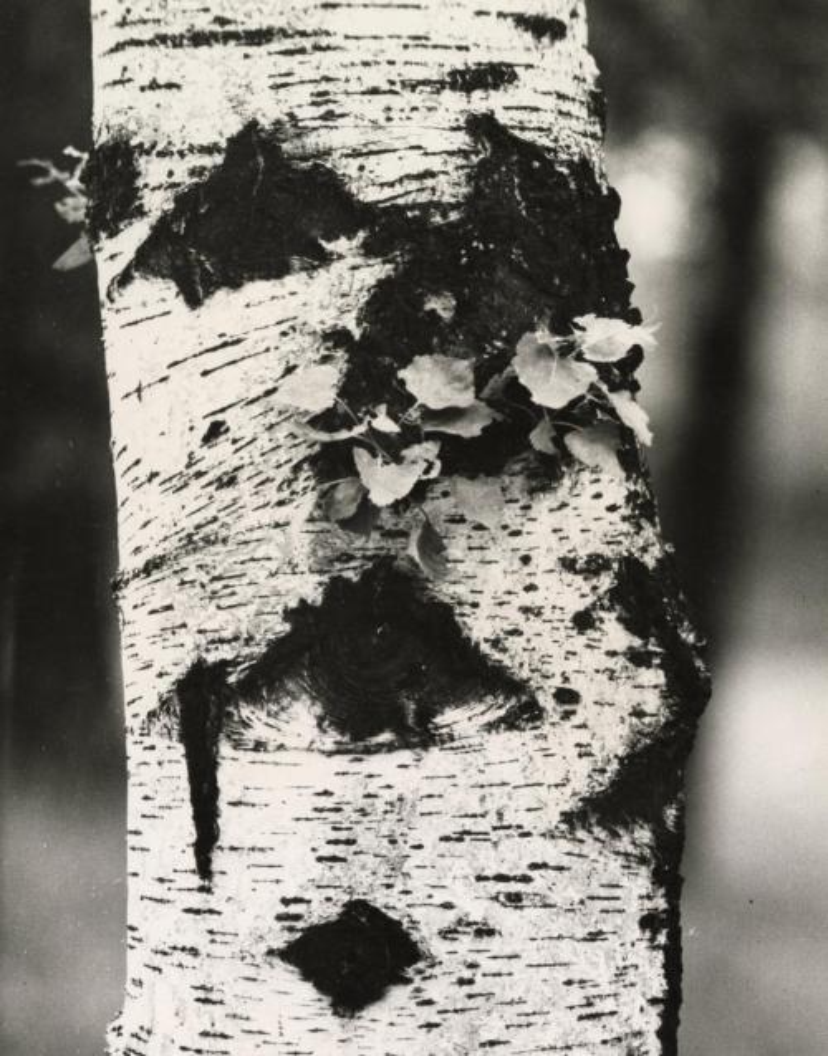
1. longest dimension the small sprig of leaves at (466, 414)
Use millimetres.
195 millimetres
